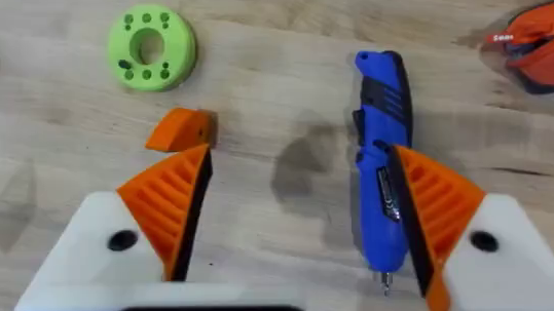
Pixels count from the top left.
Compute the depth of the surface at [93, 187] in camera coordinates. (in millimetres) 419mm
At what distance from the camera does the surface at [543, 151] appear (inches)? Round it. 14in
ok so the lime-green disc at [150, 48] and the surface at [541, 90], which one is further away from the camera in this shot The lime-green disc at [150, 48]
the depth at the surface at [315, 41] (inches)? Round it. 15in
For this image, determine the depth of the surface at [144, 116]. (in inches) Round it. 16in
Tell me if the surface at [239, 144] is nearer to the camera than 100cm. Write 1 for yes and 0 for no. 1
